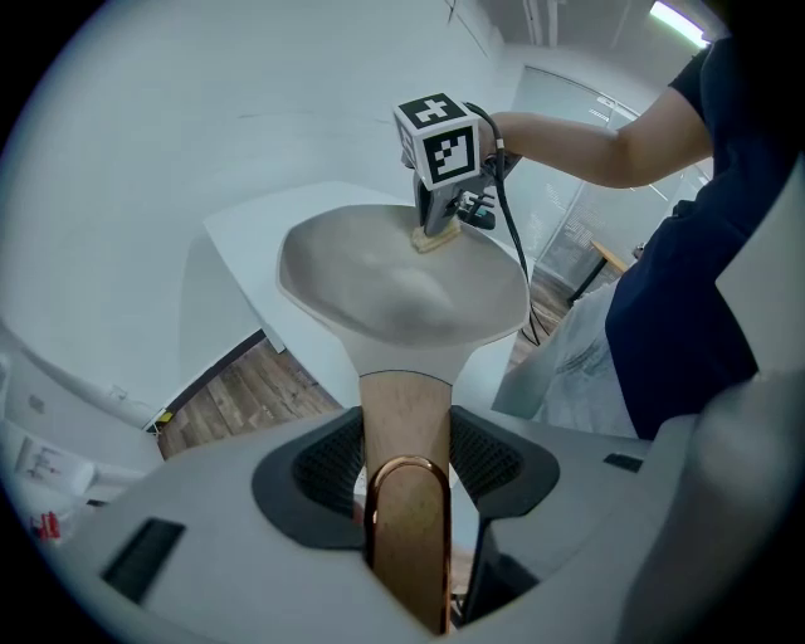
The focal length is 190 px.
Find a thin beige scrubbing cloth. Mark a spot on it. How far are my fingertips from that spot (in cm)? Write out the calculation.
Where the fingertips would meet: pixel (418, 408), depth ≈ 11.0 cm
Thin beige scrubbing cloth: pixel (420, 240), depth ≈ 31.4 cm
Ahead = object depth - fingertip depth = 31.4 - 11.0 = 20.4 cm
Right of the fingertips ≈ 1.9 cm
Down from the fingertips ≈ -19.2 cm
Distance = sqrt(ahead^2 + right^2 + down^2) = sqrt(20.4^2 + 1.9^2 + (-19.2)^2) = 28.1 cm
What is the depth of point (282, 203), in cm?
51.2
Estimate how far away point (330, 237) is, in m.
0.266
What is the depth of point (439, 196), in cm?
22.5
